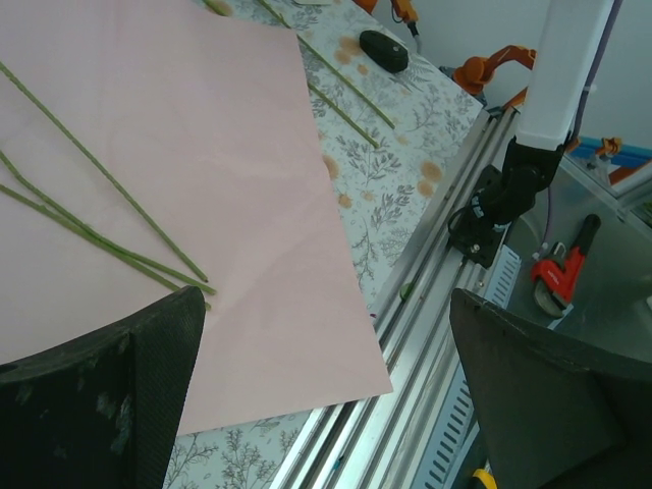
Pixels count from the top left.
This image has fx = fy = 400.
Which direction and how far sideways to align the fingertips with the paper at column 186, row 99? Measure in mm. No need to be exact. Count right as positive.
-175
Please tell me the depth of the paper at column 186, row 99 as seen from the camera. Measure in mm. No need to be exact.
496
